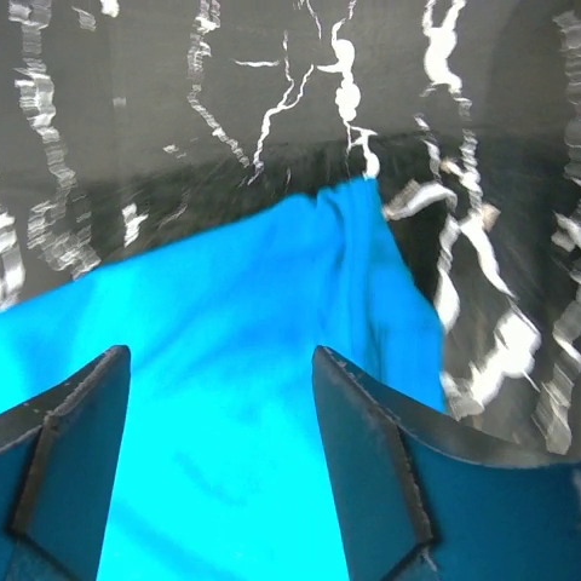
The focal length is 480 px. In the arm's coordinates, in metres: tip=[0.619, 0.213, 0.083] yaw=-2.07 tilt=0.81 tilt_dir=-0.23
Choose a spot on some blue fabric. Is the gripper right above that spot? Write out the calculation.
Blue fabric: at (222, 314)
Spot straight below the gripper: (252, 331)
Offset right in the picture: about -0.013 m
Offset up in the picture: about 0.007 m
Picture right, in the arm's axes = (cos(yaw), sin(yaw)) = (cos(-2.07), sin(-2.07)) = (-0.479, -0.878)
Picture up, in the arm's axes = (-sin(yaw), cos(yaw)) = (0.878, -0.479)
Move = offset right * picture right + offset up * picture up = -0.013 * (-0.479, -0.878) + 0.007 * (0.878, -0.479) = (0.012, 0.008) m
Goal = tip + move = (0.619, 0.213) + (0.012, 0.008) = (0.631, 0.221) m
Length of the move = sqrt(0.012^2 + 0.008^2) = 0.014 m
Lined up (within 0.02 m)? 0.014 < 0.02, so yes
